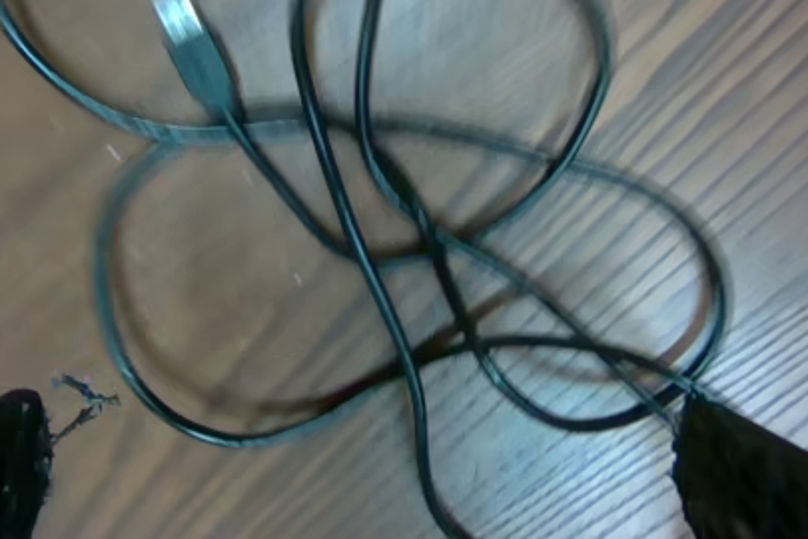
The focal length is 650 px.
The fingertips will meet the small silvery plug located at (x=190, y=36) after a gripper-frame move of 0.062 m left, 0.025 m up and 0.155 m forward.
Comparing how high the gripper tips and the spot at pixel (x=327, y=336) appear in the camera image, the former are lower.
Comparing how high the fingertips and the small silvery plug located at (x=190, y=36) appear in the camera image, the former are lower.
